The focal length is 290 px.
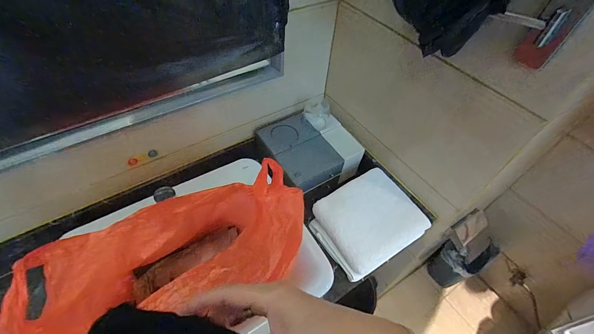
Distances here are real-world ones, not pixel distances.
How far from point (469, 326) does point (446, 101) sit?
3.973ft

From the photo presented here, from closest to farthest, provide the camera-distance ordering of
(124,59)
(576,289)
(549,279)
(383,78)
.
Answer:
1. (124,59)
2. (383,78)
3. (576,289)
4. (549,279)

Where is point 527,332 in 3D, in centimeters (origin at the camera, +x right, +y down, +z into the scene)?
(96.9, 69.7, 122.5)

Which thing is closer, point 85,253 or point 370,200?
point 85,253

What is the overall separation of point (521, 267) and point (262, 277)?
4.284 feet

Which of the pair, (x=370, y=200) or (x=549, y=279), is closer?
(x=370, y=200)

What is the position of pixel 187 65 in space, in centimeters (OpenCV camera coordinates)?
(-26.6, -24.6, 70.5)

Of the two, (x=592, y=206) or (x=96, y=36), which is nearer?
(x=96, y=36)

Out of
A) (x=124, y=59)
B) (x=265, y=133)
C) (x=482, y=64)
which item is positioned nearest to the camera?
(x=482, y=64)

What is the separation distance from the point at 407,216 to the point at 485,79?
397mm

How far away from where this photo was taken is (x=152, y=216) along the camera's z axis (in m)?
0.569

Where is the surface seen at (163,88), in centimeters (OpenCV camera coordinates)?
(-32.5, -19.2, 70.6)

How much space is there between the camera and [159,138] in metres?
0.753

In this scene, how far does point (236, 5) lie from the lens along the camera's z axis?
64.0 cm

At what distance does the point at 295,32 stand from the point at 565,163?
3.302ft

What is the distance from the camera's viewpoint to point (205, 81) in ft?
2.431

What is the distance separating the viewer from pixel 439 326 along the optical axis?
1.373 metres

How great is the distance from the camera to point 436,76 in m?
0.630

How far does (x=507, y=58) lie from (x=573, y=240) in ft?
3.132

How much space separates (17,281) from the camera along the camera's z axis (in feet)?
1.128

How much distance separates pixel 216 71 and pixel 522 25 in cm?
61.9

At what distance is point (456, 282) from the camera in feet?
4.688

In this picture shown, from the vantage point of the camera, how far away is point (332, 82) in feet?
3.016
